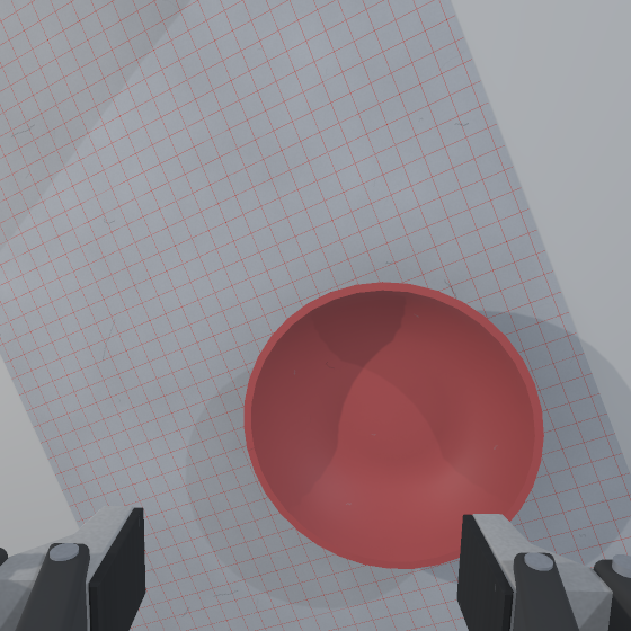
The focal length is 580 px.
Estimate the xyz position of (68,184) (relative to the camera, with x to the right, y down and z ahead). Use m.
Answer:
(-0.111, -0.059, 0.261)

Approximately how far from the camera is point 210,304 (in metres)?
0.256

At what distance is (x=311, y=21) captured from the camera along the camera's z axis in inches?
9.01

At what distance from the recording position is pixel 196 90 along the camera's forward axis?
0.243 m

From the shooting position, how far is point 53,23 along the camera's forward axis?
0.251m

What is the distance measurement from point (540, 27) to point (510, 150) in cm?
4.4

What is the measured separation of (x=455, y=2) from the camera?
0.217 m

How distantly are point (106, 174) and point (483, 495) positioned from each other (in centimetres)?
20.7

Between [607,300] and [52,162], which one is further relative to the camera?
[52,162]

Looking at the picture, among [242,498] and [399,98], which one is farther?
[242,498]

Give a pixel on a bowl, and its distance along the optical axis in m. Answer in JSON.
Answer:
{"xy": [391, 423], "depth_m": 0.243}

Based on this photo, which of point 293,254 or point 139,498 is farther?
point 139,498

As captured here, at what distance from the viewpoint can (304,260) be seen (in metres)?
0.244

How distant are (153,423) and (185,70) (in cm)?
15.6

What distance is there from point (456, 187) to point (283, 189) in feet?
0.229

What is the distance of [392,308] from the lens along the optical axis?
224 millimetres

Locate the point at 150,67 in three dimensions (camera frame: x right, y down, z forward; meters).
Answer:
(-0.069, -0.104, 0.245)

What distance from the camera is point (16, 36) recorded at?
0.256 m
